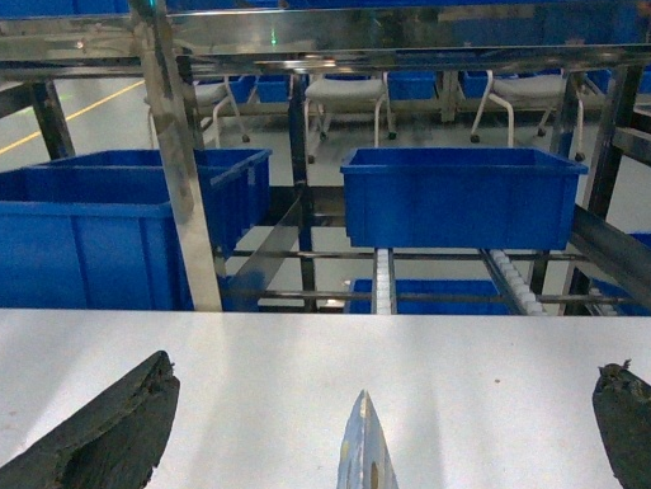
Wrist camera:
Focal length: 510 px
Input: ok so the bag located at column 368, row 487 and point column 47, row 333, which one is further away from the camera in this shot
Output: That's point column 47, row 333.
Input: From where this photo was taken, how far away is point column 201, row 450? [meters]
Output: About 0.471 m from the camera.
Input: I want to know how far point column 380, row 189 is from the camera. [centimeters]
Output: That's 101.0 cm.
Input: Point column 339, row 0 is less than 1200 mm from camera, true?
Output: yes
